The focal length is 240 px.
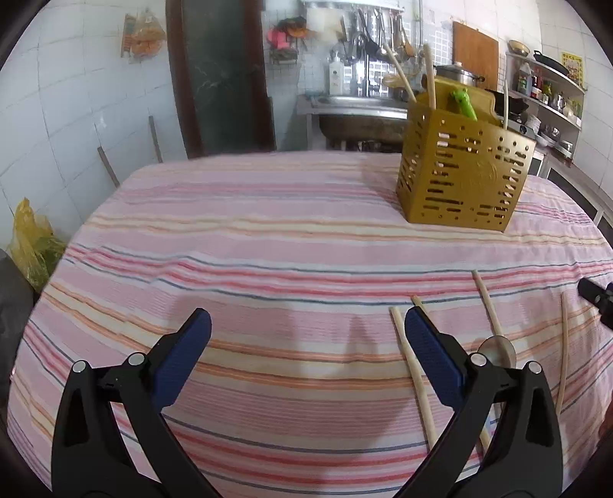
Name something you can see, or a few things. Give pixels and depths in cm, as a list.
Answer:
- metal spoon [497, 348]: 12.0 cm
- yellow slotted holder [464, 180]: 20.2 cm

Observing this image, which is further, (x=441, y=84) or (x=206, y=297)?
(x=441, y=84)

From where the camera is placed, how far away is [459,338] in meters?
0.139

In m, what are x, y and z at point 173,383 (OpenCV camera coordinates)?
(-0.048, 0.050, 0.064)

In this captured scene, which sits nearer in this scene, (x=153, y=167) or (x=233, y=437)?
(x=233, y=437)

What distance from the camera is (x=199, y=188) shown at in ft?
0.999

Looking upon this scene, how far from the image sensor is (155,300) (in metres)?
0.167

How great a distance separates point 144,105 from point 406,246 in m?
1.808

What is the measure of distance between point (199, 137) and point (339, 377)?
170.7cm

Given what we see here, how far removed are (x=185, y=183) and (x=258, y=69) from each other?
1.252 metres

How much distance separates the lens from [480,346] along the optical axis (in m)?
0.127

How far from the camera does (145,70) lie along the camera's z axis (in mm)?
991

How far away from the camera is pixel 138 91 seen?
1033mm

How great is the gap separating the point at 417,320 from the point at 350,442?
0.081 m

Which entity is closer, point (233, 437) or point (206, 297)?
point (233, 437)

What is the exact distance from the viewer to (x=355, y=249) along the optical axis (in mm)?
212

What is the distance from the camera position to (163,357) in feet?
0.211

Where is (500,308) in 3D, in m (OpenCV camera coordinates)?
(0.169, 0.056, 0.149)
